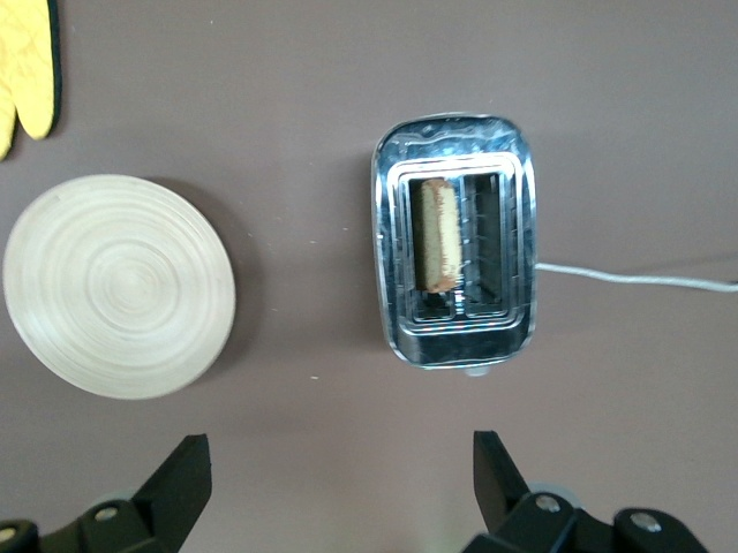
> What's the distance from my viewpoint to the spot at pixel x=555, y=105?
Its depth is about 22.5 in.
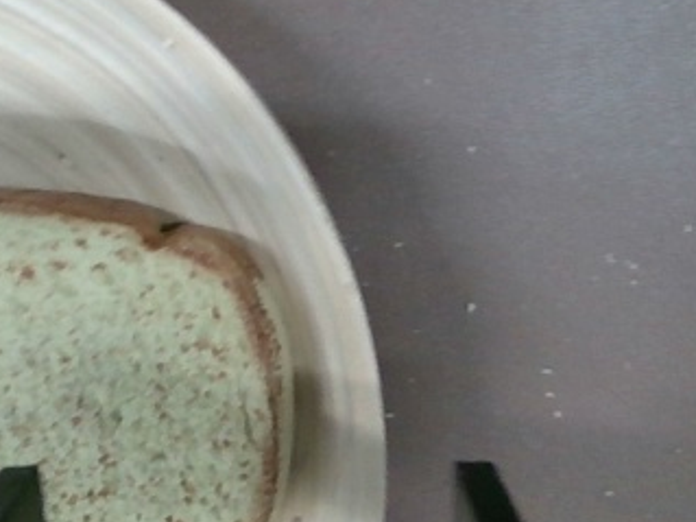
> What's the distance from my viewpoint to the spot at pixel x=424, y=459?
Its depth is about 9.8 in.
